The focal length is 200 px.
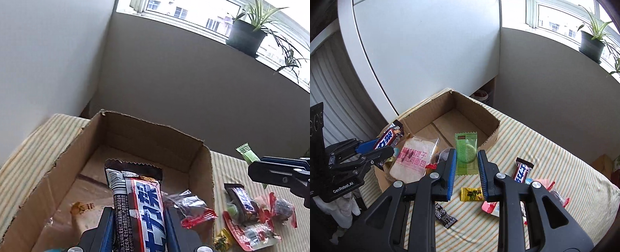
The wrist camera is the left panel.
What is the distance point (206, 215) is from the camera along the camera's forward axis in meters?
0.185

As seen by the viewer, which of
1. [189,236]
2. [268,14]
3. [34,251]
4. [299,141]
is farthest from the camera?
[299,141]

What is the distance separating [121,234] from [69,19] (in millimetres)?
378

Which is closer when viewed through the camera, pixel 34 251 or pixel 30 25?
pixel 34 251

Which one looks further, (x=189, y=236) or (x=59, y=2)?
(x=59, y=2)

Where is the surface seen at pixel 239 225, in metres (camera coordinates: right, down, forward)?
(0.129, 0.141, 0.257)

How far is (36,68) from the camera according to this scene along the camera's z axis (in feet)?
0.863

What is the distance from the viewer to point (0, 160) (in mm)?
211

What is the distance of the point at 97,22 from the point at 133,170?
1.691ft

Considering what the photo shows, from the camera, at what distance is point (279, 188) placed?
370 mm

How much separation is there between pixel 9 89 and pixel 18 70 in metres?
0.029

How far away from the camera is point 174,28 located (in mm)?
658

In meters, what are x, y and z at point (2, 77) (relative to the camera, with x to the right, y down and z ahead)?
(-0.172, -0.065, 0.184)

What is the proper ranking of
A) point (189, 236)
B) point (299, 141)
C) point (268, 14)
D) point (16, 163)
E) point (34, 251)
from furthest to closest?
1. point (299, 141)
2. point (268, 14)
3. point (16, 163)
4. point (34, 251)
5. point (189, 236)

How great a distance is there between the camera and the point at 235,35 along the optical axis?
0.696 metres

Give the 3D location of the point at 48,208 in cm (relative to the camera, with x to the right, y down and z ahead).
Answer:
(-11.2, 8.4, 18.0)

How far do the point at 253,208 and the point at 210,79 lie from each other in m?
0.570

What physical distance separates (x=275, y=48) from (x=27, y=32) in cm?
169.7

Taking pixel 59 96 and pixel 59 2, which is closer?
pixel 59 2

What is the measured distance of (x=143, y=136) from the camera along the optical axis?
30.8 cm

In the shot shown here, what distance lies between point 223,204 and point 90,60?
0.512 metres

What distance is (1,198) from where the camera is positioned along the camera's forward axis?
180mm

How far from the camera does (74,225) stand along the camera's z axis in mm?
164
